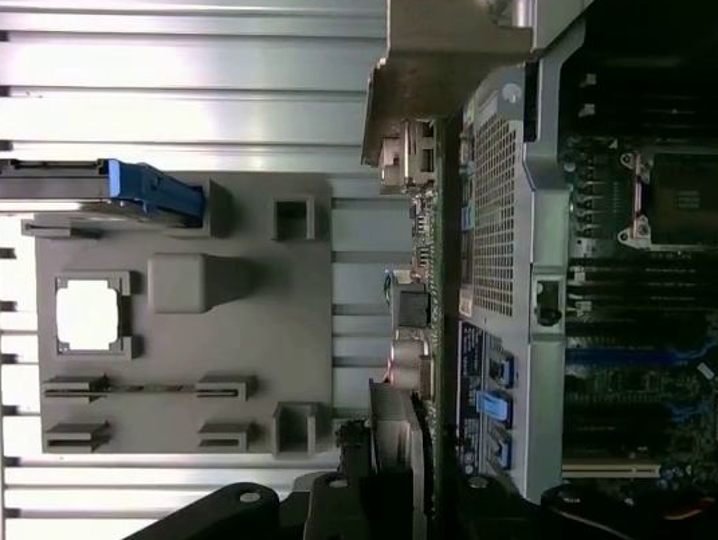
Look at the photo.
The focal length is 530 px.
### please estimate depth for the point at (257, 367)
The depth is 15.5 inches.

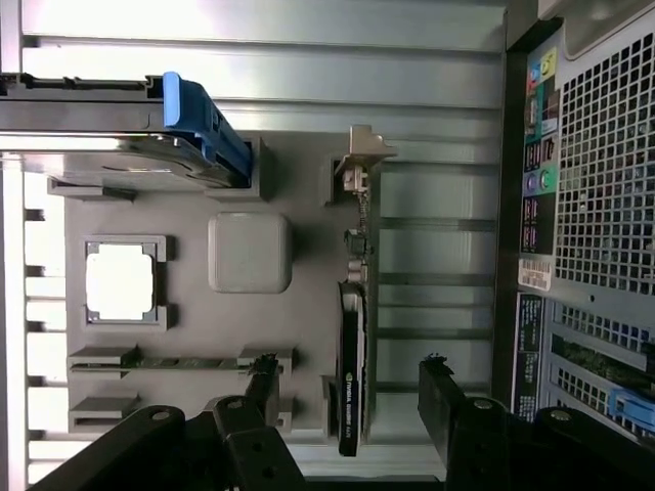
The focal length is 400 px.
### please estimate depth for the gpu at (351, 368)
The depth is 8.2 inches.

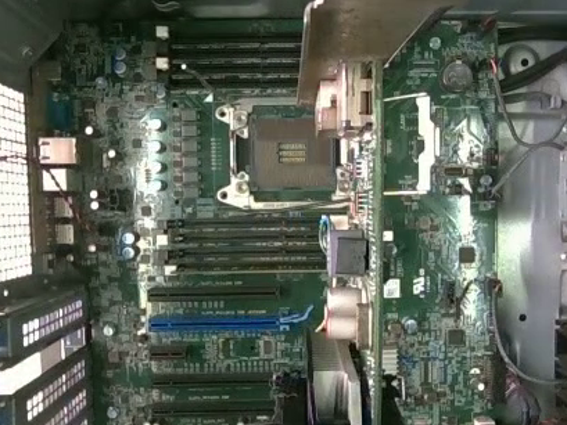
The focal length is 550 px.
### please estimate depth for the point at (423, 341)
The depth is 14.8 inches.

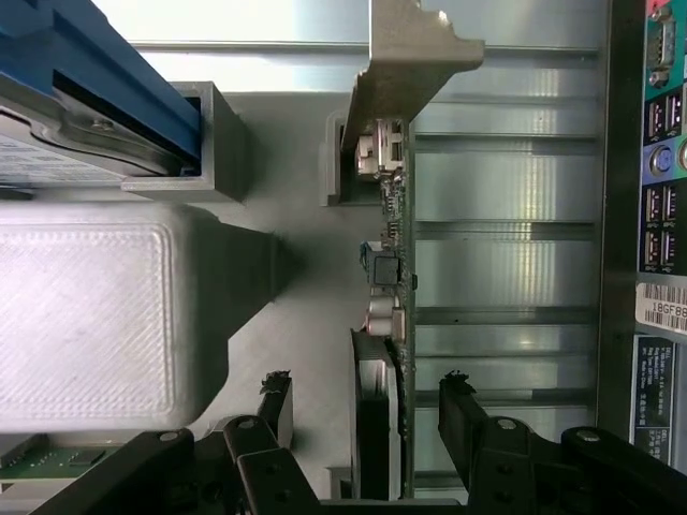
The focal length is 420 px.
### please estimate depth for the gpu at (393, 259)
The depth is 4.5 inches.

